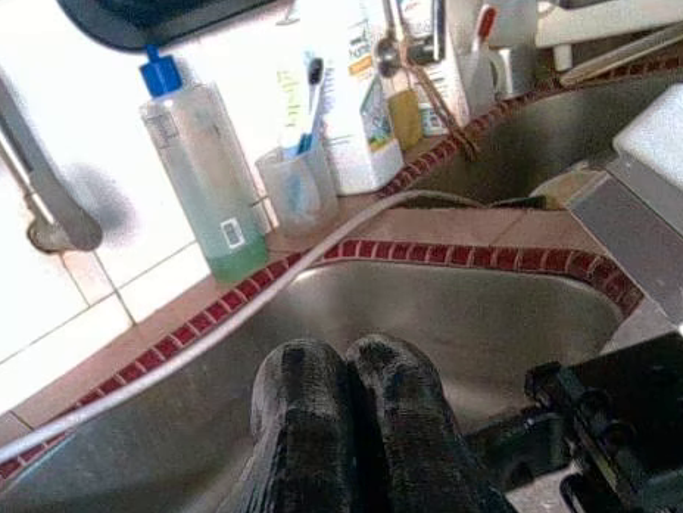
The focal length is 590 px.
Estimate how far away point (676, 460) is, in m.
0.119
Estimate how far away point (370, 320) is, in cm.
56.4
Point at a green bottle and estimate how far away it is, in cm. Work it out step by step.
Location: (205, 174)
Endpoints: (158, 57), (253, 269)
Apparent span = √((253 − 158)² + (269 − 57)²) = 232 px
Physical span ≈ 20.0 cm
Distance = focal length × physical span / apparent span = 590 × 20.0 / 232 = 50.9 cm
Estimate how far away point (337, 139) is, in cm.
63.2
